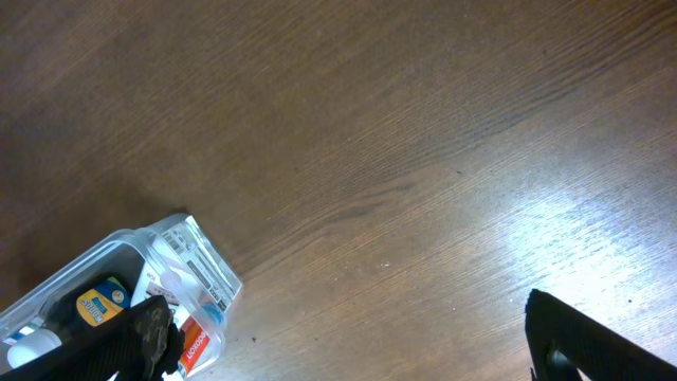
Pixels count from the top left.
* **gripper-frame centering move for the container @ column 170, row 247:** 14.4 centimeters left, then 9.8 centimeters down
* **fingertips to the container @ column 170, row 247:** 24.9 centimeters
